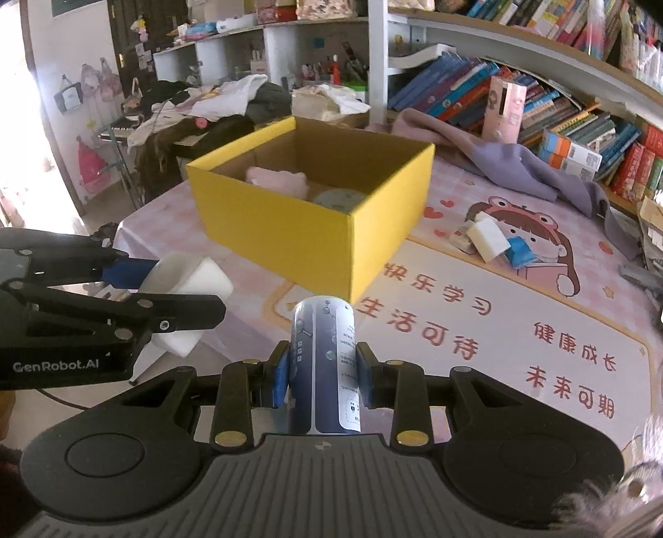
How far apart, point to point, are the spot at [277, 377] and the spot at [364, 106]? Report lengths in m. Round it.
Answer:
0.64 m
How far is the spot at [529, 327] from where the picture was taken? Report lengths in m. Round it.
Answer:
0.29 m
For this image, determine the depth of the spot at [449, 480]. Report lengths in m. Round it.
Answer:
0.04 m
